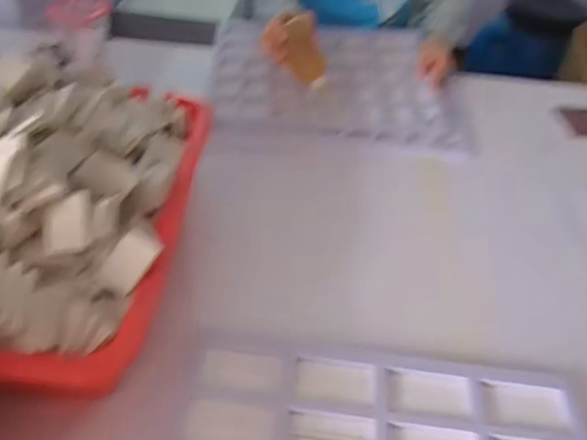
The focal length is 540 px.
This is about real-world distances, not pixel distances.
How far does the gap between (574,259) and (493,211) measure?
13.8 centimetres

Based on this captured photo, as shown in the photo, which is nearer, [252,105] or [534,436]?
[534,436]

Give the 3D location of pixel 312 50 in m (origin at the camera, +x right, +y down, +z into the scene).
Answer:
(0.032, -0.277, 0.885)

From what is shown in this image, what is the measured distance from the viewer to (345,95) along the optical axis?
1007 mm

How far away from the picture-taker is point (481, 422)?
561mm

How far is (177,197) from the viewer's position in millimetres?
591

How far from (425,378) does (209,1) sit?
51.61 inches

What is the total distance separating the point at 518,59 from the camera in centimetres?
183.9

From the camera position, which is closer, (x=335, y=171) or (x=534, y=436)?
(x=534, y=436)

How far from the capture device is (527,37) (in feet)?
5.906

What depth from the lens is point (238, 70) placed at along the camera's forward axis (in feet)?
3.345

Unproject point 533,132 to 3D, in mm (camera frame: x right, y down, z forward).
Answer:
(410, -150, 925)

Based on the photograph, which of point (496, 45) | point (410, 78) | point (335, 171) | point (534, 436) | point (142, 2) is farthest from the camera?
point (496, 45)

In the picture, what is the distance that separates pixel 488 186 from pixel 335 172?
249 mm

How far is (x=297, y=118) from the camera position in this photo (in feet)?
3.159

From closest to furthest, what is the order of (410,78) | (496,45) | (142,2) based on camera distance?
1. (410,78)
2. (142,2)
3. (496,45)

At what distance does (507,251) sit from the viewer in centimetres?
83.9

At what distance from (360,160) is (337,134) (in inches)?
2.87

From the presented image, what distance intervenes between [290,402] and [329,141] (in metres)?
0.503

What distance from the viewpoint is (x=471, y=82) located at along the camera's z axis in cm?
107.0

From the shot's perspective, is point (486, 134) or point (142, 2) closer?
point (486, 134)

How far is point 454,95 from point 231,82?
423 mm

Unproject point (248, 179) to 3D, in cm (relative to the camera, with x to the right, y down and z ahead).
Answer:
(-7.3, -6.7, 88.1)
